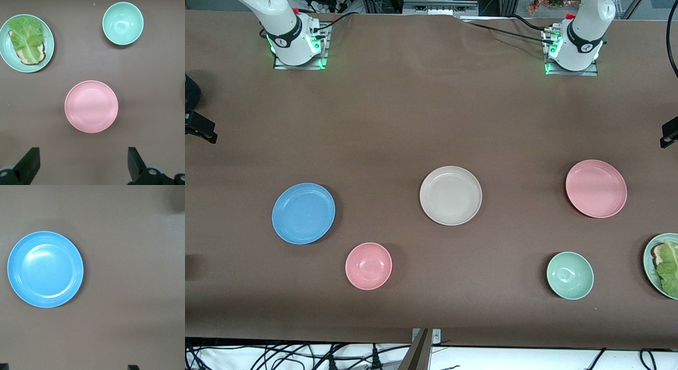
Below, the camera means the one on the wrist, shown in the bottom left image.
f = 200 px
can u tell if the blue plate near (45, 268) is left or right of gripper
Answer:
Left
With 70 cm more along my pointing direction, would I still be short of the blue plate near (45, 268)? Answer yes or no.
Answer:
No
